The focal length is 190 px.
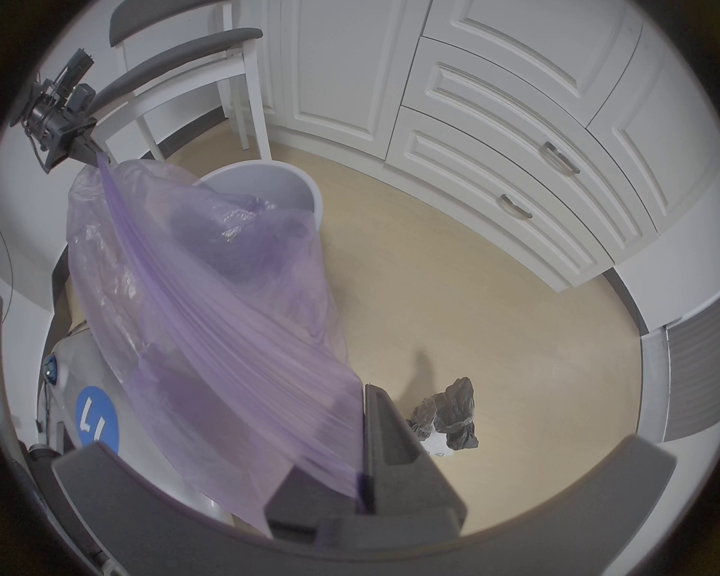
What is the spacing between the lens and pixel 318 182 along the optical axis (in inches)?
22.56

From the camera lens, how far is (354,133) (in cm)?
49.6

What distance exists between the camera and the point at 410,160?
49.1 centimetres

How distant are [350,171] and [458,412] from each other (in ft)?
2.373

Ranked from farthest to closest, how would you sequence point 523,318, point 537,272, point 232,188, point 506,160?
1. point 537,272
2. point 523,318
3. point 506,160
4. point 232,188

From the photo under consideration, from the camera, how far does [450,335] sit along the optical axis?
43.2 cm

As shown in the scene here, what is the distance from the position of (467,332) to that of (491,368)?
0.115m

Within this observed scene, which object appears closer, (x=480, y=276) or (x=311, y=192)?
(x=311, y=192)

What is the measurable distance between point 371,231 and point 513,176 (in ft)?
1.341

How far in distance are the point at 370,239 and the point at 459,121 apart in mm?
375

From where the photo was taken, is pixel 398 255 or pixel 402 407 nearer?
pixel 402 407

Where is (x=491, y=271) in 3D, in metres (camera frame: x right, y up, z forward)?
(0.409, 0.054, 0.532)

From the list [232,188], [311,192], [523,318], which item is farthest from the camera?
[523,318]

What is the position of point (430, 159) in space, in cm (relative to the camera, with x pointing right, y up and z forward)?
(19.7, 35.9, 46.4)

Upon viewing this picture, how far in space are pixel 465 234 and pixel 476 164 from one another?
228 mm

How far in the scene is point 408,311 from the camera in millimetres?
442

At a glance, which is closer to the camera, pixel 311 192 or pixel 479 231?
pixel 311 192

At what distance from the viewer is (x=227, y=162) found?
0.579m

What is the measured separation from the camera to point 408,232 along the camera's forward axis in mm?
539

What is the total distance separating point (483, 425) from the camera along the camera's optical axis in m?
0.352

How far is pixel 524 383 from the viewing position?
405 mm

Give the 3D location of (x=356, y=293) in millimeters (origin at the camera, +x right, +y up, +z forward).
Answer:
(-7, -10, 443)

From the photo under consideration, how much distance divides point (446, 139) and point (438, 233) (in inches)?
10.48
